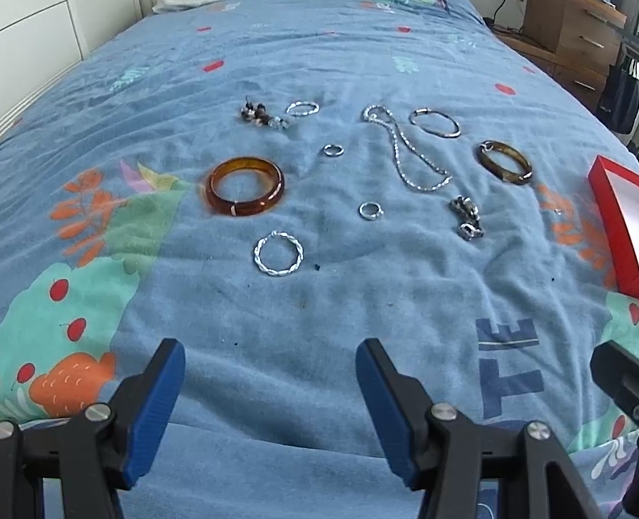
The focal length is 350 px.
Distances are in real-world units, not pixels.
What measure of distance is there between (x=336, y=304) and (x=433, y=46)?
28.75 inches

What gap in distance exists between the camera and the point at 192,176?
0.333 m

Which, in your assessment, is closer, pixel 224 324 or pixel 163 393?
pixel 163 393

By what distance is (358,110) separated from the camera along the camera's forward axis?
0.416 metres

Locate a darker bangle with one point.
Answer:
(504,162)

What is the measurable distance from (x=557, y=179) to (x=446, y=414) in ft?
1.365

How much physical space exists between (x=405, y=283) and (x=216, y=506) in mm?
201

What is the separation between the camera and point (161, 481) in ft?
0.514

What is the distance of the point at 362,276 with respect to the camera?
26.6cm

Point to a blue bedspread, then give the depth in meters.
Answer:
(333, 303), 0.250 meters

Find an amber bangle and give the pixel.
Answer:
(245,186)

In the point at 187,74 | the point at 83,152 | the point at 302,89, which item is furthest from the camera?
the point at 187,74

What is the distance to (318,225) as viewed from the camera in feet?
0.980

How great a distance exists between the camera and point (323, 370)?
21.7 centimetres

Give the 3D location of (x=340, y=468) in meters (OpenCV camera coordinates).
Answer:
(0.016, 0.122, 0.177)

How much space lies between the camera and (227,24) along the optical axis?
782 millimetres

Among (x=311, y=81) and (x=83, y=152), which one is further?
(x=311, y=81)

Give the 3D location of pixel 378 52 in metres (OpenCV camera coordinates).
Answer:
(0.131, -0.414, 0.602)

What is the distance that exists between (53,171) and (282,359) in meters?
0.398

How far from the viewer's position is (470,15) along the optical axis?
1091mm

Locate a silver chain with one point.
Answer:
[409,151]

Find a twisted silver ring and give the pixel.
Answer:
(277, 253)
